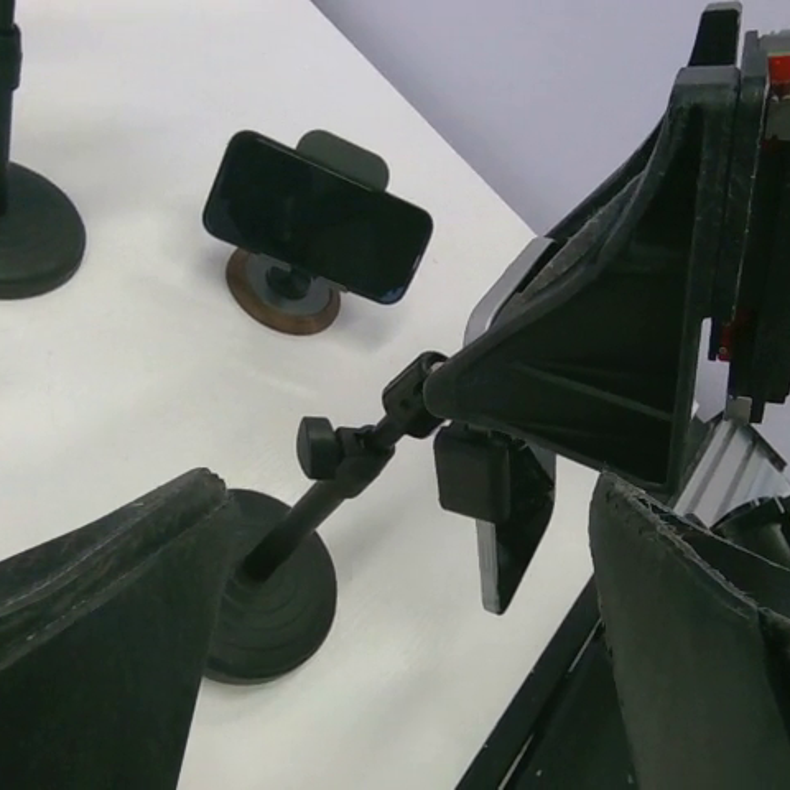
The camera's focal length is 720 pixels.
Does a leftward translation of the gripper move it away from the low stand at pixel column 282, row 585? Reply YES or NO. NO
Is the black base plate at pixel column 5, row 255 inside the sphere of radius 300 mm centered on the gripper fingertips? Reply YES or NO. NO
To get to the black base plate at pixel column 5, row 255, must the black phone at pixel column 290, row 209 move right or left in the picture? left
